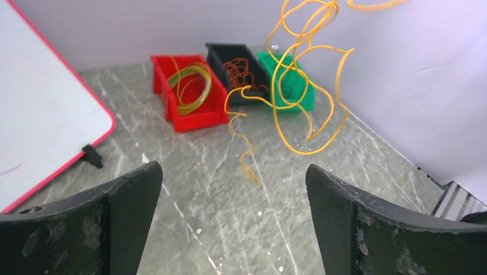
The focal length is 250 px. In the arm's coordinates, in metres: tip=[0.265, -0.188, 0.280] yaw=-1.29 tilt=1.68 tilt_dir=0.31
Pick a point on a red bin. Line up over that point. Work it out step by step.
Red bin: at (196, 117)
Where the gripper would land: below the picture
Error right in the picture ≈ -0.030 m
Error up in the picture ≈ 0.288 m
Picture right, in the arm's axes = (cos(yaw), sin(yaw)) = (cos(-1.29), sin(-1.29)) = (0.277, -0.961)
Picture up, in the arm's axes = (-sin(yaw), cos(yaw)) = (0.961, 0.277)
Move = error right × picture right + error up × picture up = -0.030 × (0.277, -0.961) + 0.288 × (0.961, 0.277) = (0.268, 0.109) m
New position = tip + move = (0.265, -0.188) + (0.268, 0.109) = (0.533, -0.079) m
Distance to move = √(0.268² + 0.109²) = 0.289 m
Lined up to begin with (within 0.02 m)? 0.289 ≥ 0.02, so no
